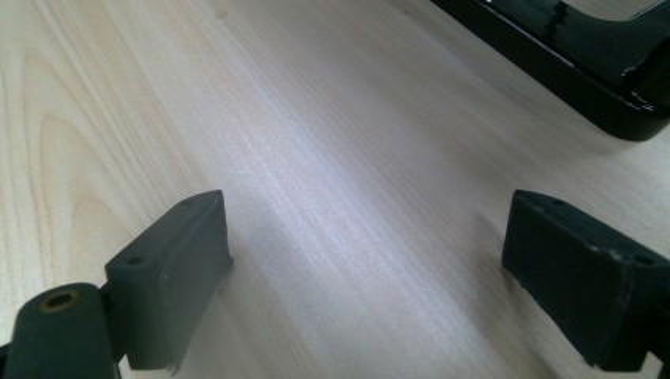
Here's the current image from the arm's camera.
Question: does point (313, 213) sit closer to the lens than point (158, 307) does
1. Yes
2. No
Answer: 2.

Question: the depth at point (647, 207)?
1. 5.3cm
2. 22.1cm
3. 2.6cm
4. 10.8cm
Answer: 4.

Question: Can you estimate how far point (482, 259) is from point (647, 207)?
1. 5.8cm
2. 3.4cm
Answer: 1.

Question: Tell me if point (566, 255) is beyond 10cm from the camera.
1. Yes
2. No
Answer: 2.

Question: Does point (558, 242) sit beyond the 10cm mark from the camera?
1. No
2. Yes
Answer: 1.

